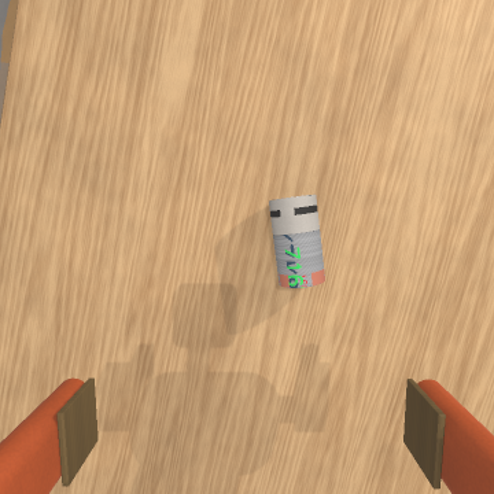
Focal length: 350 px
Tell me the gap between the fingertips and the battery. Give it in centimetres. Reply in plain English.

Estimated at 13.1 cm.

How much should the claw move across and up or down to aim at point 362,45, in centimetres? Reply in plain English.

Roughly 8.0 cm right and 18.0 cm up.

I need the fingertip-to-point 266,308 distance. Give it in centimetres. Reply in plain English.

15.2 cm away.

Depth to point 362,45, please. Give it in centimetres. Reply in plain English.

Maybe 24.9 cm.

